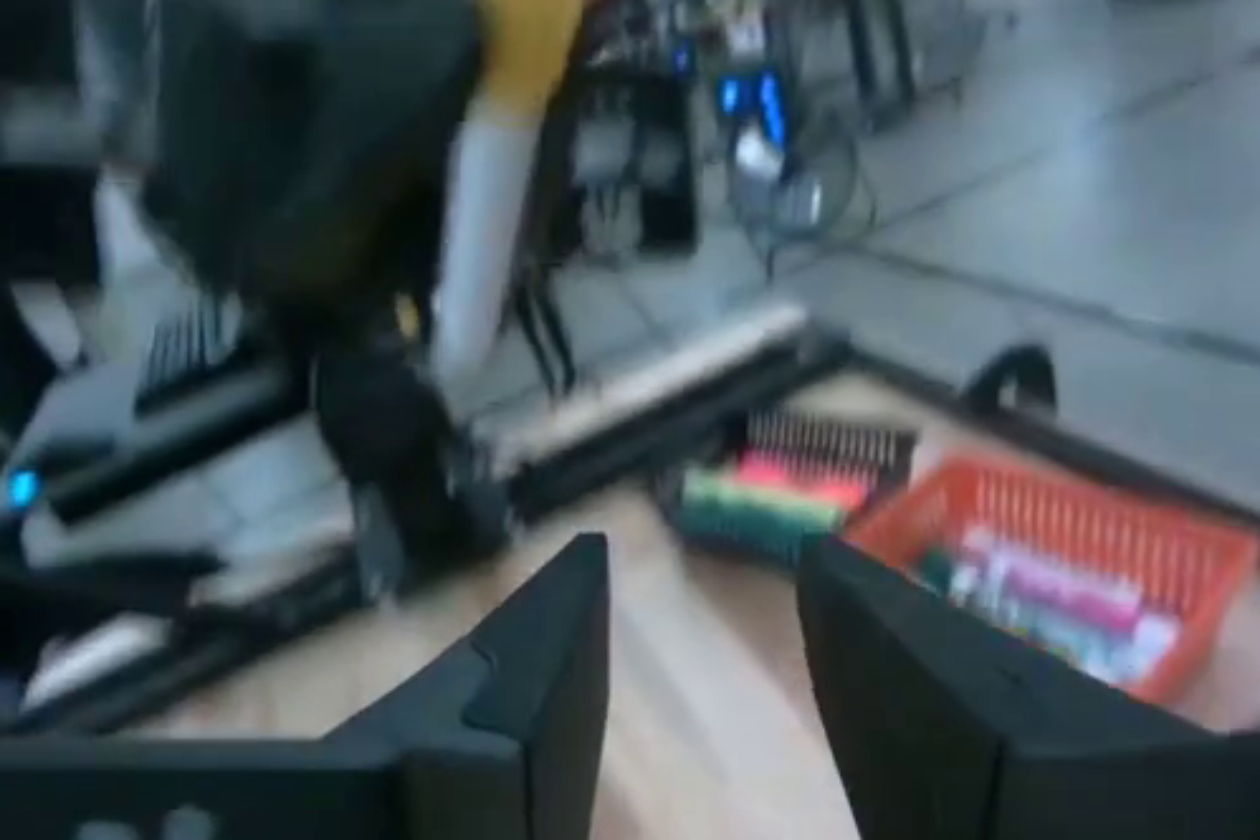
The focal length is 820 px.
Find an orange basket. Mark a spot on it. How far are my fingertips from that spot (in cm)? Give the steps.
Where the fingertips would meet: pixel (705, 558), depth ≈ 10.9 cm
Orange basket: pixel (1175, 552), depth ≈ 37.0 cm
Ahead = object depth − fingertip depth = 37.0 − 10.9 = 26.1 cm
Right of the fingertips ≈ 23.9 cm
Down from the fingertips ≈ 4.2 cm
Straight-line distance = √(ahead² + right² + down²) = √(26.1² + 23.9² + 4.2²) = 35.6 cm
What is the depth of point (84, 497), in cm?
89.9
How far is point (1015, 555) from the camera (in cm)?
42.5
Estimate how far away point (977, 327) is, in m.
2.44
